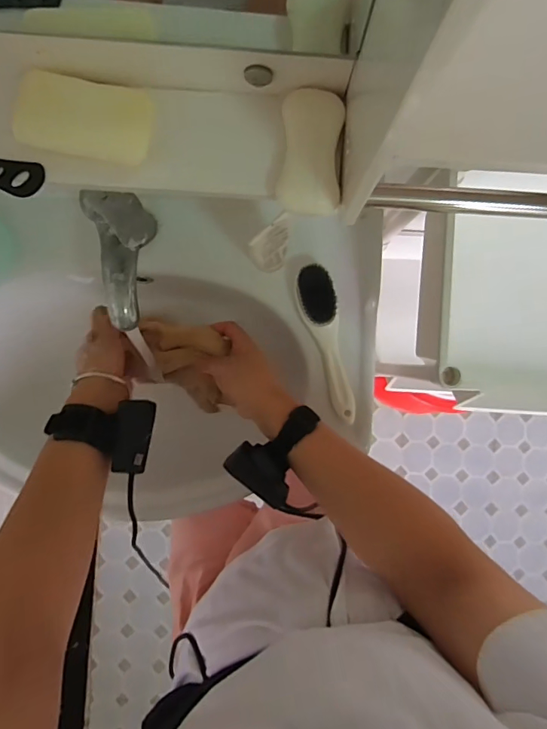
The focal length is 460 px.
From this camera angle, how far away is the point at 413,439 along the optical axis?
138.1 cm

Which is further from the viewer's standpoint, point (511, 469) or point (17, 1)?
point (511, 469)

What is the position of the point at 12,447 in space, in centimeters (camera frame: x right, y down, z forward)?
(-33.3, 10.1, 60.4)

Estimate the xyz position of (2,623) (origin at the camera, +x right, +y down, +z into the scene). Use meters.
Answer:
(-0.192, 0.181, 0.346)

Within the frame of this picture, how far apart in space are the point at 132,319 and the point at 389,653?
361 millimetres

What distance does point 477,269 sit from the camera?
1.949ft

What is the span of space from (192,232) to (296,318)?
0.169 metres

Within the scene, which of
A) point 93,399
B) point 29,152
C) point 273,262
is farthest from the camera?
point 273,262

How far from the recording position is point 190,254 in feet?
1.893

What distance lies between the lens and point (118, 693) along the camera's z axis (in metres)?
1.349

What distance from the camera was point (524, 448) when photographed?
1397 millimetres

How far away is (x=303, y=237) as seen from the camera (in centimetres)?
56.6

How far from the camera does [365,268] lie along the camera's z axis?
0.556 m

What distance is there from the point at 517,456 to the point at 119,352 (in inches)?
51.34

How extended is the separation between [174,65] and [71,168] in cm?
10.8

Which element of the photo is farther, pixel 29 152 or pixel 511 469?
pixel 511 469

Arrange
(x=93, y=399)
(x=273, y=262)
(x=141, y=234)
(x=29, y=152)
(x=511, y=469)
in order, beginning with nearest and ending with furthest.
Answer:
(x=29, y=152) < (x=141, y=234) < (x=93, y=399) < (x=273, y=262) < (x=511, y=469)

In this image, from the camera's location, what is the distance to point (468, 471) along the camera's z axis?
54.58 inches

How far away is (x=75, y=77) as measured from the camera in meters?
0.316

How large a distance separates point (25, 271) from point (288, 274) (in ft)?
1.077

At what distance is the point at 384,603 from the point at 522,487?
1196 mm

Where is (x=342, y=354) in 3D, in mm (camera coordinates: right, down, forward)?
(86, -16, 566)

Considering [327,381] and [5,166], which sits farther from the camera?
[327,381]
